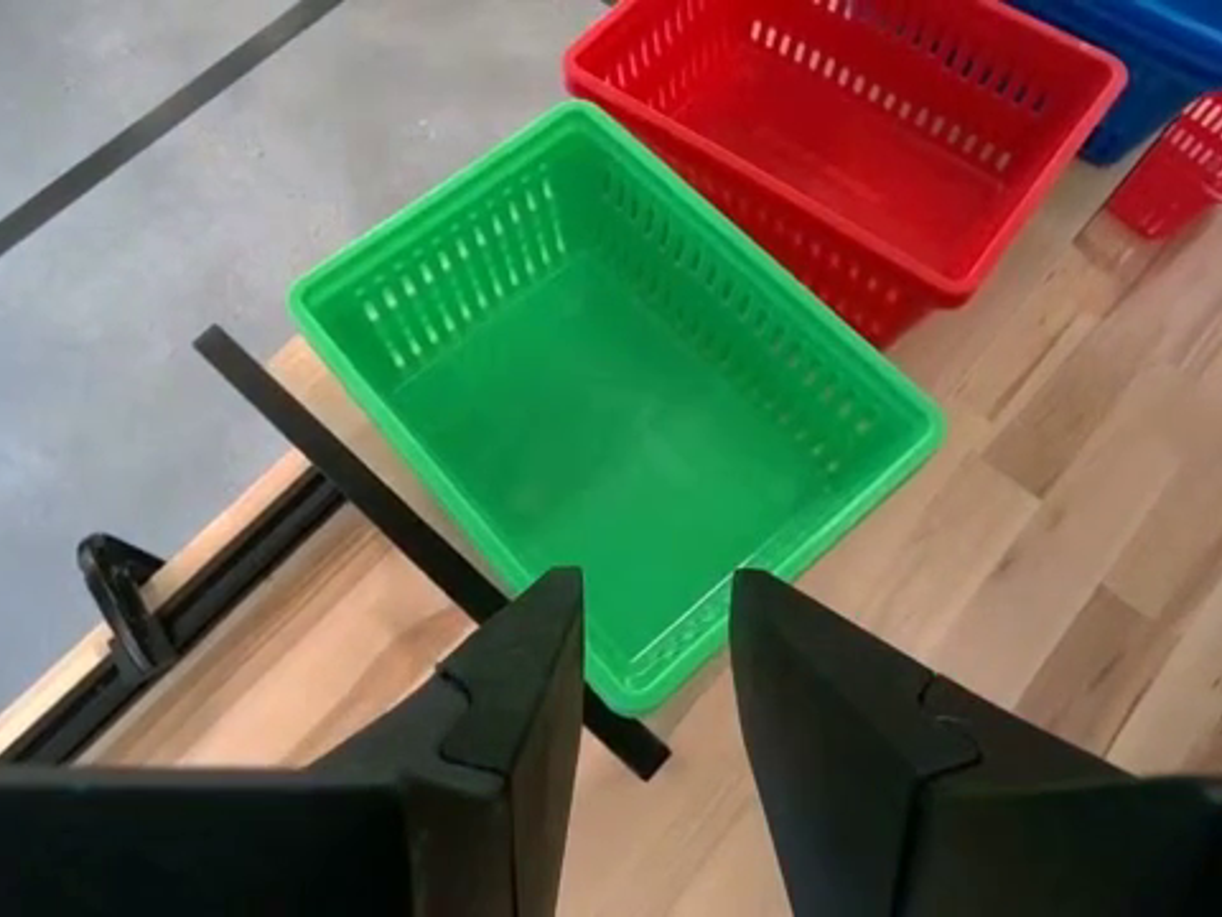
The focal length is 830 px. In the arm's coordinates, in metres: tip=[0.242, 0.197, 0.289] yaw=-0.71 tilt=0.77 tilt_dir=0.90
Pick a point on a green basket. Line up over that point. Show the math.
Green basket: pixel (617, 406)
Going straight down, the gripper lands at: (655, 709)
Error right in the picture ≈ -0.009 m
Error up in the picture ≈ 0.111 m
Picture right, in the arm's axes = (cos(yaw), sin(yaw)) = (cos(-0.71), sin(-0.71)) = (0.758, -0.652)
Picture up, in the arm's axes = (-sin(yaw), cos(yaw)) = (0.652, 0.758)
Move = error right * picture right + error up * picture up = -0.009 * (0.758, -0.652) + 0.111 * (0.652, 0.758) = (0.066, 0.090) m
Goal = tip + move = (0.242, 0.197) + (0.066, 0.090) = (0.308, 0.287) m
Length of the move = sqrt(0.066^2 + 0.090^2) = 0.112 m
Already lined up (within 0.02 m)? 0.112 >= 0.02, so no
